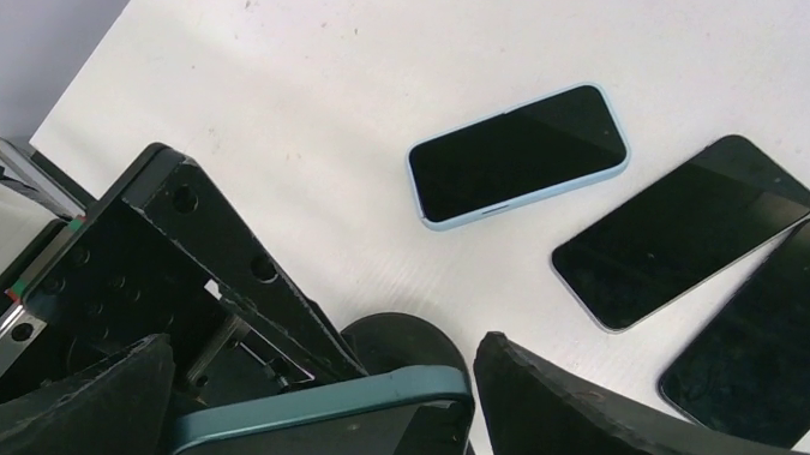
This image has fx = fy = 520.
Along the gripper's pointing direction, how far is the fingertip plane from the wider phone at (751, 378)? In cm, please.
Looks like 7.1 centimeters.

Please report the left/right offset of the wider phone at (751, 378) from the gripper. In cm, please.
25.5 centimeters to the right, more or less.

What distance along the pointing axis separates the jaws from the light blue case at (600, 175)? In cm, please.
21.0 centimeters or so.

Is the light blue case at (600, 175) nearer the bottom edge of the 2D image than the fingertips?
No.

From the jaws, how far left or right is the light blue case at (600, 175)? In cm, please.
Just about 19.3 centimeters to the right.

